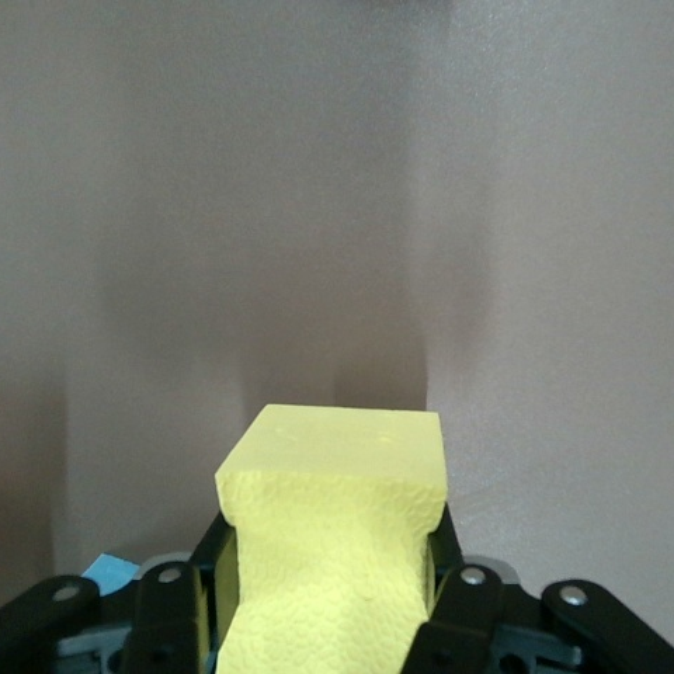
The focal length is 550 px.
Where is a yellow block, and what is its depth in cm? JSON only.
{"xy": [332, 492], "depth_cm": 13.4}
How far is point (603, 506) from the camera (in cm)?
21.3
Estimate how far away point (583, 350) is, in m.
0.204
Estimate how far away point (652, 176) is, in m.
0.193
